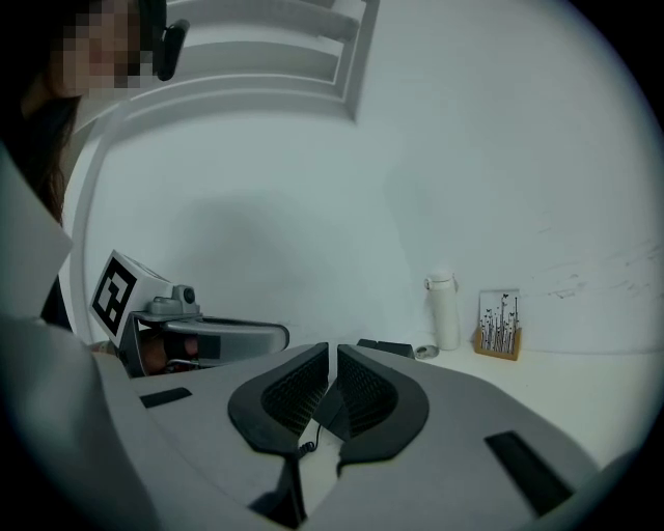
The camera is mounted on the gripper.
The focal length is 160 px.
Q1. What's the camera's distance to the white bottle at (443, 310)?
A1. Roughly 0.319 m.

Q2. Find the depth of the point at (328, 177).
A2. Roughly 0.416 m.

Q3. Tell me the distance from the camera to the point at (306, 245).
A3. Roughly 0.364 m.

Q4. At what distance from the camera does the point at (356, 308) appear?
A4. Roughly 0.391 m.

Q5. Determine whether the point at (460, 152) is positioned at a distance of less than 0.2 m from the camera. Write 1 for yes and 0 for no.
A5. 0

